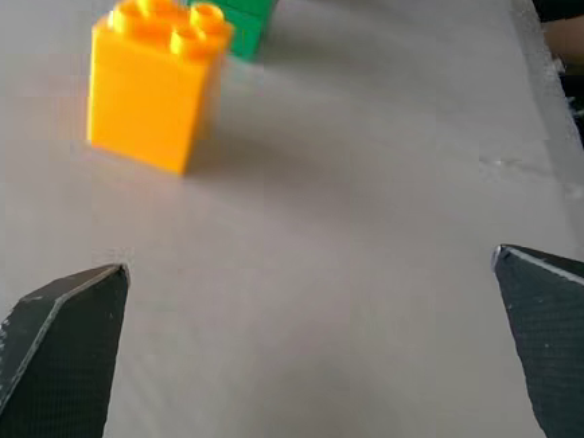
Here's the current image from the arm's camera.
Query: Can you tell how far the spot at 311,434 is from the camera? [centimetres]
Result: 12.2 centimetres
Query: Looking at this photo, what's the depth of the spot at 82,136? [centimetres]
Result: 16.6 centimetres
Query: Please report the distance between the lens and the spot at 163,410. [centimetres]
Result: 11.6 centimetres
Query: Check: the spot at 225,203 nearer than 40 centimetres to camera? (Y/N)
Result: Y
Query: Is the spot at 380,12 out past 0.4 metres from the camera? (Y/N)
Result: N
